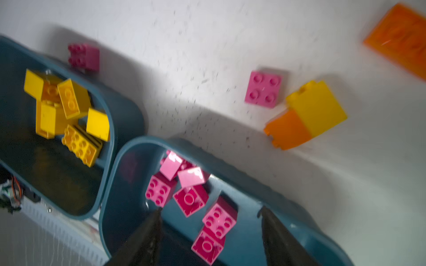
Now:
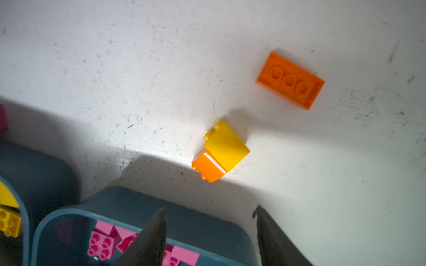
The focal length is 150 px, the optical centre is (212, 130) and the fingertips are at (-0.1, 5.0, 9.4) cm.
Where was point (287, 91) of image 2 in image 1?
[408, 54]
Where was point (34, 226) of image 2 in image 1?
[116, 150]
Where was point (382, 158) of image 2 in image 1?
out of view
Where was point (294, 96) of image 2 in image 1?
[417, 61]
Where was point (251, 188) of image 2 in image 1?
[327, 170]
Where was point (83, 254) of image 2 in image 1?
[141, 195]
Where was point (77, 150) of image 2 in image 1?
[150, 98]
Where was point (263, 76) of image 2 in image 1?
[376, 36]
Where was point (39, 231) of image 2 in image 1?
[121, 154]
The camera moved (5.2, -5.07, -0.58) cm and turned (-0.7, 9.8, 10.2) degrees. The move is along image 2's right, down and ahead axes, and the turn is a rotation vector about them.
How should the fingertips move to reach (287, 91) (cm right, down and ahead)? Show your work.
Same point in image 1: (408, 54)
Lens distortion: small
With the camera's turn undone = (408, 54) rotated by (0.7, -9.8, -10.2) degrees = (339, 38)
Parallax in y = 38 - 91 = -53 px
Pixels from centre = 38 - 130 = -92 px
Depth = (focal length * move down - pixels from centre * move ahead) / parallax = (150 * (-5.07) - (-92) * (-0.58)) / (-53) = (-760.5 - 53.36) / (-53) = -813.86 / (-53) = 15.4 cm
Right of the camera ≈ 7.8 cm
Down from the camera ≈ -3.7 cm
From the fingertips = (right, down, depth) - fingertips = (7.8, -3.7, 15.4) - (-0.1, 5.0, 9.4) = (7.9, -8.7, 6.0) cm
If I closed now, would that point be between the fingertips? no
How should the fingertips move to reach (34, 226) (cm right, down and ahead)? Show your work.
Same point in image 1: (116, 150)
Lens distortion: small
With the camera's turn undone = (116, 150) rotated by (0.7, -9.8, -10.2) degrees = (81, 172)
Parallax in y = 172 - 226 = -54 px
Pixels from centre = 172 - 130 = 42 px
Depth = (focal length * move down - pixels from centre * move ahead) / parallax = (150 * (-5.07) - 42 * (-0.58)) / (-54) = (-760.5 - (-24.36)) / (-54) = -736.14 / (-54) = 13.6 cm
Right of the camera ≈ -16.2 cm
Down from the camera ≈ 8.2 cm
From the fingertips = (right, down, depth) - fingertips = (-16.2, 8.2, 13.6) - (-0.1, 5.0, 9.4) = (-16.1, 3.2, 4.2) cm
If I closed now, would that point be between the fingertips? no
